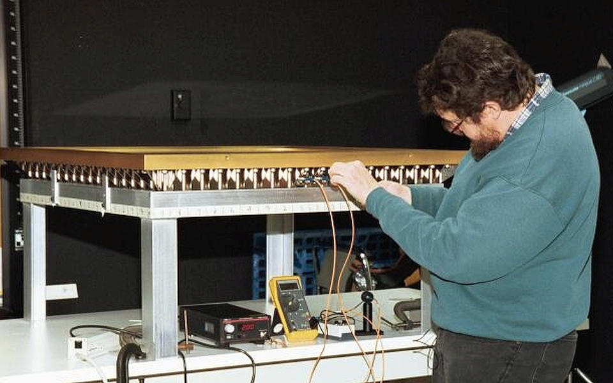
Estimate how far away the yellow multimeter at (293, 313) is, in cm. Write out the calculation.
Endpoints: (281, 275), (305, 342)
Actual size ≈ 18.6 cm
Size in pixels = √((305 − 281)² + (342 − 275)²) = 71 px
Focal length ≈ 950 px
Distance = focal length × actual size ÷ size in pixels = 950 × 18.6 ÷ 71 = 248.9 cm
